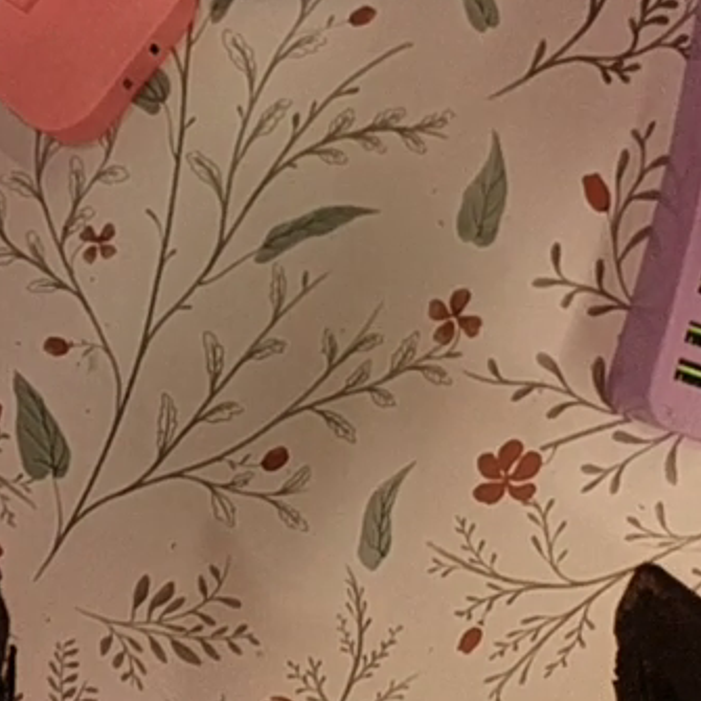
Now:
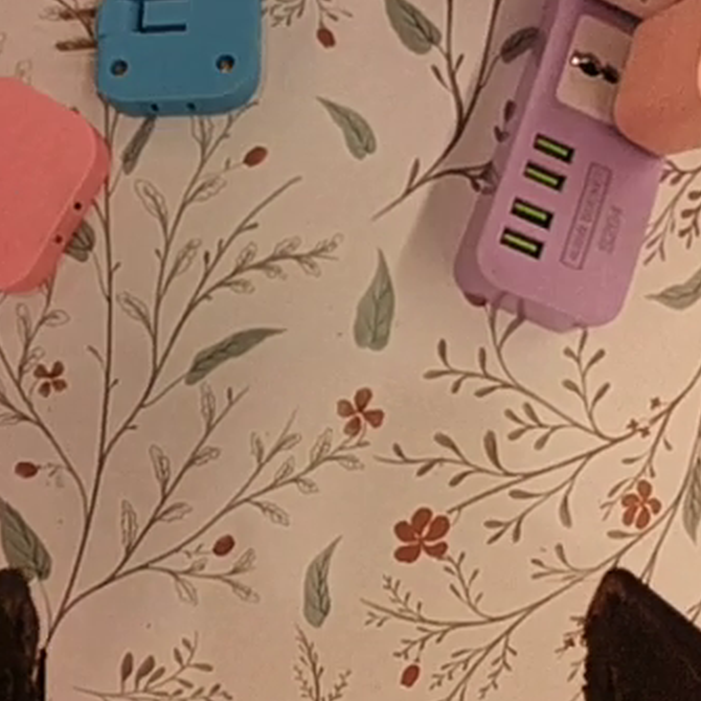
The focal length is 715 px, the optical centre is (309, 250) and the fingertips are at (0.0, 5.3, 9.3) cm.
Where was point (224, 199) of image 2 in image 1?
[323, 59]
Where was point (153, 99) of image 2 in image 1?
out of view
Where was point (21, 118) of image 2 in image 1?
out of view
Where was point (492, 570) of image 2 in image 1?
[582, 524]
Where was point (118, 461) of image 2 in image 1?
[163, 346]
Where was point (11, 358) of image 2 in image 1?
[56, 217]
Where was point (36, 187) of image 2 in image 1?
[109, 24]
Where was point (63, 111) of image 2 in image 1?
out of view
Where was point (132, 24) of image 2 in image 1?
out of view
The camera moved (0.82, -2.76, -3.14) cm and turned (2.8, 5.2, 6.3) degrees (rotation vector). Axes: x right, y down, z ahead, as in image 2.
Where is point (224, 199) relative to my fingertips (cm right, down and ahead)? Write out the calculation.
In image 1: (323, 59)
Lens distortion: small
Corrected for the turn = (323, 59) rotated by (-2.8, -5.2, -6.3) degrees = (239, 98)
Parallax in y = 98 - 199 = -101 px
Pixels from centre = 98 - 250 = -152 px
Depth = (focal length * move down - pixels from centre * move ahead) / parallax = (715 * (-2.76) - (-152) * (-3.14)) / (-101) = (-1973.4 - 477.28) / (-101) = -2450.68 / (-101) = 24.3 cm
Right of the camera = (x - centre x) * depth / focal length = (224 - 309) * 24.3 / 715 = -2.9 cm
Down from the camera = (y - centre y) * depth / focal length = (199 - 250) * 24.3 / 715 = -1.7 cm
Offset = (right, down, depth) - fingertips = (-2.9, -1.7, 24.3) - (0.0, 5.3, 9.3) = (-2.9, -7.0, 15.0) cm
Between the fingers? no
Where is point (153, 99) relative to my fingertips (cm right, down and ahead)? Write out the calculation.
In image 1: out of view, so can't triangulate
Depth by eye ~ 22.4 cm
Right of the camera ~ -5.0 cm
Down from the camera ~ -4.9 cm
Offset = (right, down, depth) - fingertips = (-5.0, -4.9, 22.4) - (0.0, 5.3, 9.3) = (-5.0, -10.2, 13.1) cm
Between the fingers? no
